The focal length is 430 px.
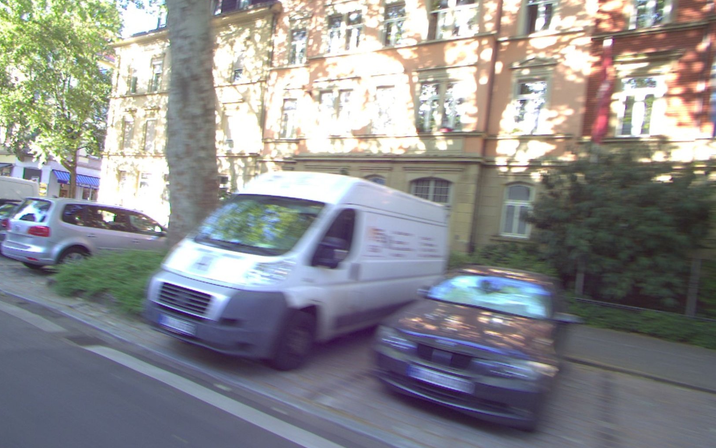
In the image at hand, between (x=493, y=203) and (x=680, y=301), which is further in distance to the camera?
(x=493, y=203)

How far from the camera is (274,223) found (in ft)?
22.7

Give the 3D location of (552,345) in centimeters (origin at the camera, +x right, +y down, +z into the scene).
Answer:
(196, 118, 435)

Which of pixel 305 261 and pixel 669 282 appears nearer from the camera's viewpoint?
pixel 305 261

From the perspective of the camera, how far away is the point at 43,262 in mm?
8524

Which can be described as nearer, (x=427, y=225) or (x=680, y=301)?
(x=427, y=225)

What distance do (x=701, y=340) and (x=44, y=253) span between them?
14.3m

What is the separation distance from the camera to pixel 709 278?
10.8 meters

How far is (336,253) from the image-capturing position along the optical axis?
16.6ft

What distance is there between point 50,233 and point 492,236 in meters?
13.5

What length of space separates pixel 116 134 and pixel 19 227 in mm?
23168

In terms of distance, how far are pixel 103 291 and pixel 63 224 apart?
3.16 m

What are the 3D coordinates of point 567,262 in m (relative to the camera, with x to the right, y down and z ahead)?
(6.18, 1.11, 12.86)

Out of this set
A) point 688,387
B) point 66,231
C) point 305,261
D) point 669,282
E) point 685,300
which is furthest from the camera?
point 685,300

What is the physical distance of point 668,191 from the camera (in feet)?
34.5

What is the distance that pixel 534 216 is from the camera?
1409cm

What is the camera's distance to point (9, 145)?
104 ft

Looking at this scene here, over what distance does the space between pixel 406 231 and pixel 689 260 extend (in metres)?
9.08

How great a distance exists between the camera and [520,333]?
4.41 meters

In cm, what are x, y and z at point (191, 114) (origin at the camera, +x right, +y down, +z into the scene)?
(-301, -189, 781)

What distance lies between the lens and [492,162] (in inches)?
637

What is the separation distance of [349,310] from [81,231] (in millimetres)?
6790

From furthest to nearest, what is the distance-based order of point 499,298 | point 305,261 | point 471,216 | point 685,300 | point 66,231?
point 471,216 → point 685,300 → point 66,231 → point 499,298 → point 305,261
